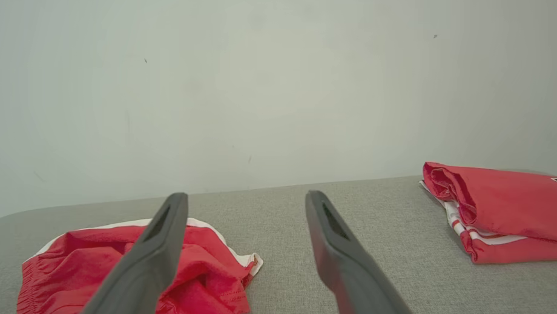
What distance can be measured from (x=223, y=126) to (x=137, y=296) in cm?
61.3

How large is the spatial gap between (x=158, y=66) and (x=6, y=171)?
547mm

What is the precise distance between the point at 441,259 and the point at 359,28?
1.519ft

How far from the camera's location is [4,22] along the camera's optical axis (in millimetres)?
632

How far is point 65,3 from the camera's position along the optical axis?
616 mm

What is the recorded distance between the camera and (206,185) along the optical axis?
706mm

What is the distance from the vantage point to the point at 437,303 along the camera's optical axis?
0.236 meters

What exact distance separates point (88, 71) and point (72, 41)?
6.8cm

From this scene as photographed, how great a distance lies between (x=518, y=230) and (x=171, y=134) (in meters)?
0.630

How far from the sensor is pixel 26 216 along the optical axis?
1.693 ft

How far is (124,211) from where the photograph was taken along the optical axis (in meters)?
0.465

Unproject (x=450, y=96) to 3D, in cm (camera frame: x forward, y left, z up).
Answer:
(62.1, -33.8, 11.9)

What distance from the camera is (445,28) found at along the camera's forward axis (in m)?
0.592

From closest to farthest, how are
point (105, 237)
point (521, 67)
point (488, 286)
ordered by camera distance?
point (488, 286) < point (105, 237) < point (521, 67)

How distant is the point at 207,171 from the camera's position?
0.697m

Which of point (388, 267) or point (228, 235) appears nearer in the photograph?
point (388, 267)

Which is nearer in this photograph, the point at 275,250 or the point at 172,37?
the point at 275,250

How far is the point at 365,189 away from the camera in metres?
0.452

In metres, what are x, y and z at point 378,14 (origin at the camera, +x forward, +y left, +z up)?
(0.591, -0.183, 0.261)

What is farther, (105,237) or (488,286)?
(105,237)

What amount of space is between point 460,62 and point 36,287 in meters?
0.747

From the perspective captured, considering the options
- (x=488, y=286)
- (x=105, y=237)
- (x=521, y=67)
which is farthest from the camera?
(x=521, y=67)

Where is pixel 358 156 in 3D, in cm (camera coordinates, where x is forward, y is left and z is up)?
(66.4, -17.3, 0.1)
